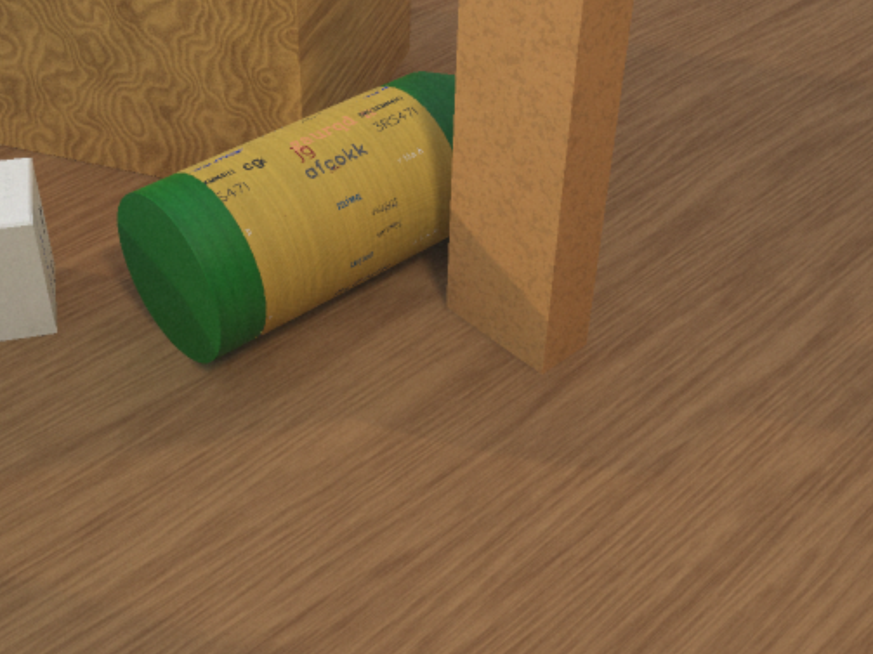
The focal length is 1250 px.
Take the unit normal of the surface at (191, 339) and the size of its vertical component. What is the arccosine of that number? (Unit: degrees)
90
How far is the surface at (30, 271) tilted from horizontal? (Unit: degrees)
90
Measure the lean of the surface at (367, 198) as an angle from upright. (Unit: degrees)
34
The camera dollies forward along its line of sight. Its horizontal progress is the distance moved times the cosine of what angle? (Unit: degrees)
42
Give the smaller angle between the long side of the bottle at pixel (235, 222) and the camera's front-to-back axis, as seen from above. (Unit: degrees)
47
